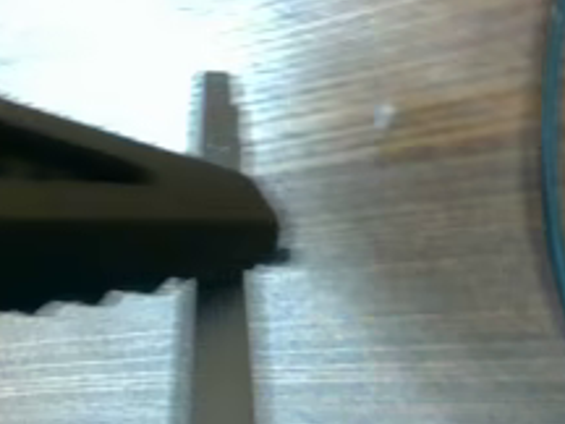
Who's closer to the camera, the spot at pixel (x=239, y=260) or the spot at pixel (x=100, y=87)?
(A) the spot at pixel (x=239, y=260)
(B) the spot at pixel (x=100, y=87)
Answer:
(A)
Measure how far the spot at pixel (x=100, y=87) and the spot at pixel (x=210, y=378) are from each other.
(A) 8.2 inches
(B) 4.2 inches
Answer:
(A)
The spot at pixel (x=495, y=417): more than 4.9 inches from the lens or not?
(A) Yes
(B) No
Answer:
(A)
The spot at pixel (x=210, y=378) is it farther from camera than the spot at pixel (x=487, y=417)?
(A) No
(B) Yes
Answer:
(A)
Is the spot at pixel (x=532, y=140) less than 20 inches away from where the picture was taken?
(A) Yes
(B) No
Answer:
(A)
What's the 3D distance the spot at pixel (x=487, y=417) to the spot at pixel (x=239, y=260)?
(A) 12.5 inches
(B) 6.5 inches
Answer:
(B)
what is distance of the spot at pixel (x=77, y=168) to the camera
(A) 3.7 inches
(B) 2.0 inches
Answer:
(A)
